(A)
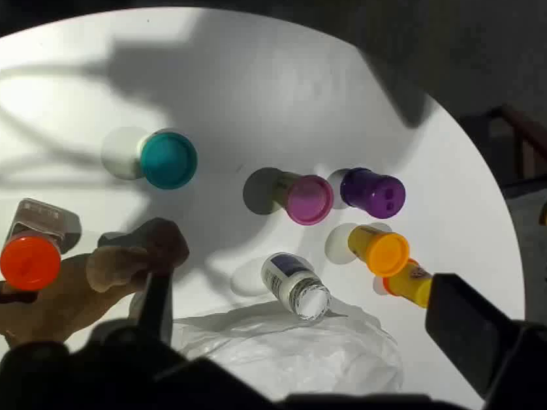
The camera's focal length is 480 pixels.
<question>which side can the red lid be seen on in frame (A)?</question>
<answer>left</answer>
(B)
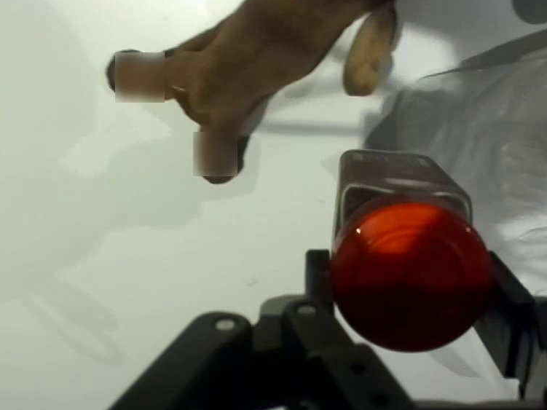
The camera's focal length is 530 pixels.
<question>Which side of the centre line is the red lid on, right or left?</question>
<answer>right</answer>
